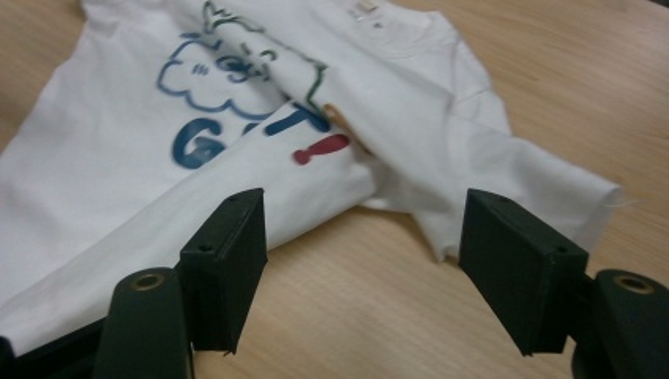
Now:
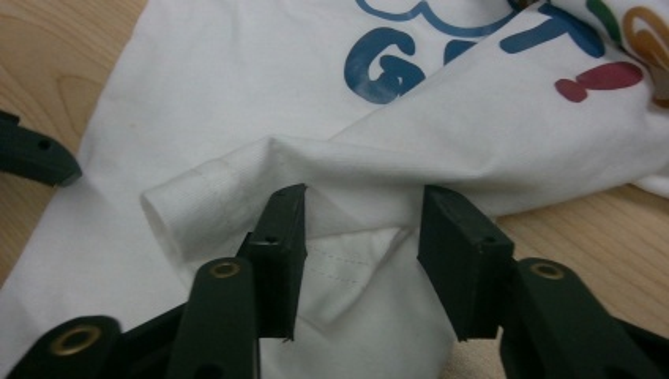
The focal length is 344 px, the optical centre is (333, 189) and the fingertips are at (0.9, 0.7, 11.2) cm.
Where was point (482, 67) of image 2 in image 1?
[250, 146]
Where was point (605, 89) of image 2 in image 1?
[323, 153]
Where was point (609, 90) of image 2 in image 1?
[326, 154]
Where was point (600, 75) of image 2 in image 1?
[322, 144]
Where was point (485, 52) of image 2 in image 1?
[254, 136]
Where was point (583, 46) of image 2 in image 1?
[316, 126]
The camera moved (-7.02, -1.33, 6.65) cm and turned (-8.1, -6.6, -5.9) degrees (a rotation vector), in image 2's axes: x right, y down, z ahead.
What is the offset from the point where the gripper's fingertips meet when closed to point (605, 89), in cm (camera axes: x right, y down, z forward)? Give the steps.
In image 1: (323, 153)
Lens distortion: small
With the camera's turn undone = (323, 153) rotated by (8.1, 6.6, 5.9) degrees = (369, 104)
Parallax in x = 369 - 605 = -236 px
Pixels from centre = 369 - 333 = 36 px
Depth = (focal length · move right - pixels from centre · move ahead) / parallax = (344 · (-7.02) - 36 · 6.65) / (-236) = (-2414.88 - 239.4) / (-236) = -2654.28 / (-236) = 11.2 cm
Right of the camera = (x - centre x) · depth / focal length = (605 - 333) · 11.2 / 344 = 8.9 cm
Down from the camera = (y - centre y) · depth / focal length = (89 - 189) · 11.2 / 344 = -3.3 cm
Offset = (right, down, depth) - fingertips = (8.9, -3.3, 11.2) - (0.9, 0.7, 11.2) = (8.0, -4.0, 0.0) cm
Between the fingers? no
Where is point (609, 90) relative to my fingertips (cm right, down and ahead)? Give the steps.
In image 1: (326, 154)
Lens distortion: small
With the camera's turn undone = (326, 154) rotated by (8.1, 6.6, 5.9) degrees = (372, 105)
Parallax in x = 372 - 609 = -237 px
Pixels from centre = 372 - 333 = 39 px
Depth = (focal length · move right - pixels from centre · move ahead) / parallax = (344 · (-7.02) - 39 · 6.65) / (-237) = (-2414.88 - 259.35) / (-237) = -2674.23 / (-237) = 11.3 cm
Right of the camera = (x - centre x) · depth / focal length = (609 - 333) · 11.3 / 344 = 9.1 cm
Down from the camera = (y - centre y) · depth / focal length = (90 - 189) · 11.3 / 344 = -3.3 cm
Offset = (right, down, depth) - fingertips = (9.1, -3.3, 11.3) - (0.9, 0.7, 11.2) = (8.2, -4.0, 0.1) cm
Between the fingers? no
